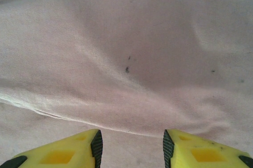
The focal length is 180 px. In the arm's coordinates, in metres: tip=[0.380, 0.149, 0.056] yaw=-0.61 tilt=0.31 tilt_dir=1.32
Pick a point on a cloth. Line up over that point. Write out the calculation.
Cloth: pixel (123, 65)
Spot straight below the gripper: (138, 107)
Error right in the picture ≈ -0.013 m
Error up in the picture ≈ 0.034 m
Picture right, in the arm's axes = (cos(yaw), sin(yaw)) = (cos(-0.61), sin(-0.61)) = (0.820, -0.573)
Picture up, in the arm's axes = (-sin(yaw), cos(yaw)) = (0.573, 0.820)
Move = error right * picture right + error up * picture up = -0.013 * (0.820, -0.573) + 0.034 * (0.573, 0.820) = (0.009, 0.035) m
Goal = tip + move = (0.380, 0.149) + (0.009, 0.035) = (0.389, 0.184) m
Length of the move = sqrt(0.009^2 + 0.035^2) = 0.036 m
Lined up to begin with (within 0.02 m)? 0.036 >= 0.02, so no
